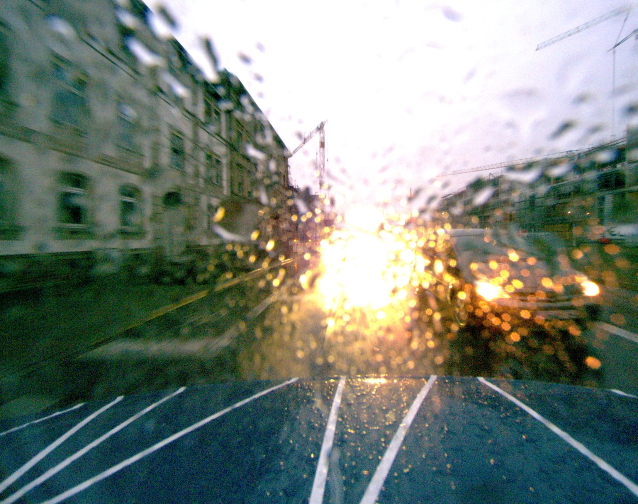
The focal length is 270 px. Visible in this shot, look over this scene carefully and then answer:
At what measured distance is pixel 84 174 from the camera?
1073 centimetres

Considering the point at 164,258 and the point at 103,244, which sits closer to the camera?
the point at 103,244

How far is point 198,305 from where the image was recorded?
7.41 meters

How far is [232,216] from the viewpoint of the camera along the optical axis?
74.7ft

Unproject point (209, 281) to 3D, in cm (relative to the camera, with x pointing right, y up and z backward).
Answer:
(-362, -98, -951)

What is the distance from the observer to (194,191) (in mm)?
17490

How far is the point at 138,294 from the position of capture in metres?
8.37

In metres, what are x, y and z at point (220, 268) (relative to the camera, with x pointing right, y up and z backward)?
(-3.73, -0.60, -10.81)

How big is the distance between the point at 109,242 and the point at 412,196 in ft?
137

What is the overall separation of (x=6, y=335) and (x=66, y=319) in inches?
31.7

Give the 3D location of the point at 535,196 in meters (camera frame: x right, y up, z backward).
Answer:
(58.82, 15.06, -65.85)

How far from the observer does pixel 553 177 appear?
5456 cm

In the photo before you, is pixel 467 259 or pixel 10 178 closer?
pixel 467 259

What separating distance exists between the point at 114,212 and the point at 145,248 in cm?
225

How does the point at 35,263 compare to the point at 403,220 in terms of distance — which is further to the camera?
the point at 403,220

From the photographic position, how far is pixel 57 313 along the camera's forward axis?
253 inches

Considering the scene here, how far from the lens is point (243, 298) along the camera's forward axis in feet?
25.8

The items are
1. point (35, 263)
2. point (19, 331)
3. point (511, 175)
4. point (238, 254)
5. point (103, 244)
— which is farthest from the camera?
point (511, 175)

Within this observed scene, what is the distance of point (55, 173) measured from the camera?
9.79 meters

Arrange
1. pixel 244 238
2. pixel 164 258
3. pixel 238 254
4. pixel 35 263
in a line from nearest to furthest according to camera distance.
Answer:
pixel 35 263 < pixel 164 258 < pixel 238 254 < pixel 244 238

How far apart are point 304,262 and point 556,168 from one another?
62708mm

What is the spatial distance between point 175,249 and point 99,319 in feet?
37.8

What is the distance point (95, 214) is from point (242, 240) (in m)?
13.5
